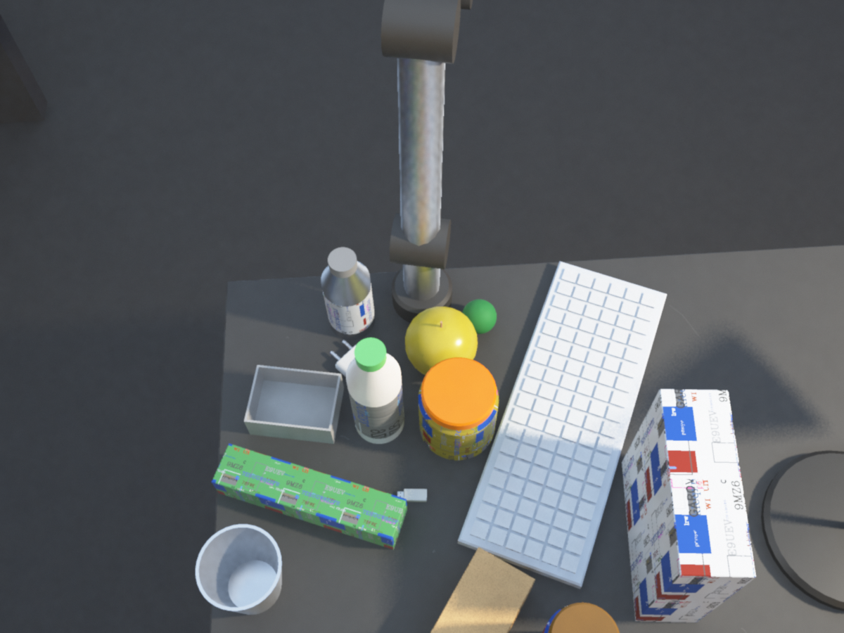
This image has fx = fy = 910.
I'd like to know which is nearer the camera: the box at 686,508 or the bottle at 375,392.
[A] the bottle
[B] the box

B

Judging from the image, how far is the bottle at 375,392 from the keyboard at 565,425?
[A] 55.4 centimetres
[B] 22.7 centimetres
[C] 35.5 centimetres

B

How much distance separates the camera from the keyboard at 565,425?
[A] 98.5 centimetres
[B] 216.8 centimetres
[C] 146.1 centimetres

A

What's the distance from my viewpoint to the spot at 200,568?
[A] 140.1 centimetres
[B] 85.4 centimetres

B

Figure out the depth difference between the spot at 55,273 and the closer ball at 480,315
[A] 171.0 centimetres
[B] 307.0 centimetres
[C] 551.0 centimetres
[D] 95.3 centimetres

D

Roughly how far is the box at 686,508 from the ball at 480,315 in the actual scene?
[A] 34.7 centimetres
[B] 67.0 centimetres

A

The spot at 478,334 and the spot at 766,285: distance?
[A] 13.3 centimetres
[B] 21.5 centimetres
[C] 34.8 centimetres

C

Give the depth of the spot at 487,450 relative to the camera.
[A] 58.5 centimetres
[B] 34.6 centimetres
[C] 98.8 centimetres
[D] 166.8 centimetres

C

